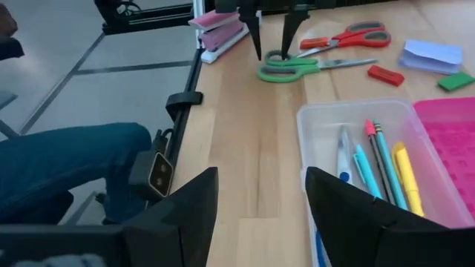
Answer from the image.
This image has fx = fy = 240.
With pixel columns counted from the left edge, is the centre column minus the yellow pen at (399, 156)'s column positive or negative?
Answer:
negative
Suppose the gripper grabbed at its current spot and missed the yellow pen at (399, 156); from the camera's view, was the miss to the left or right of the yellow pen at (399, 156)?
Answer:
left
